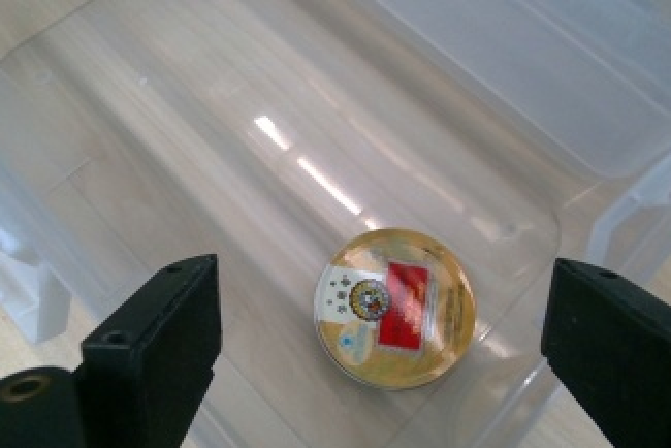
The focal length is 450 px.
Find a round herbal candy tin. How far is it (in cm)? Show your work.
Location: (395, 304)
Endpoints: (339, 252), (452, 365)
Size in the image = sqrt((452 - 339)^2 + (365 - 252)^2) = 160 px
Real size: about 7.0 cm
Distance from the camera = focal length * real size / size in the image = 450 * 7.0 / 160 = 19.7 cm
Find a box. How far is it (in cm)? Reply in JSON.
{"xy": [246, 129], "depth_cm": 25.2}
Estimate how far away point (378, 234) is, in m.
0.209
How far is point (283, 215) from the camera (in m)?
0.237
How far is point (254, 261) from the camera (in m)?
0.229
